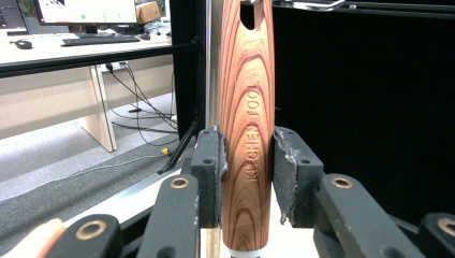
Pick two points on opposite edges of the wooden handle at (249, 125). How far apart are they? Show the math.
Physical size ≈ 2.5 cm
Edges: (219, 125), (274, 125)
Size in pixels = 274 - 219 = 55 px
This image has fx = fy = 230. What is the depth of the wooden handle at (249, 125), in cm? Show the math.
Distance from the camera = focal length · physical size / size in pixels = 230 · 2.5 / 55 = 10.5 cm
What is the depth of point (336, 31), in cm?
94.1
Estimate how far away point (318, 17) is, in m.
0.97
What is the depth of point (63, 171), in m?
1.52
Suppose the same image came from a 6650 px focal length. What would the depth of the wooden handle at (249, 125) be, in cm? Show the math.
Distance from the camera = focal length · physical size / size in pixels = 6650 · 2.5 / 55 = 302.3 cm
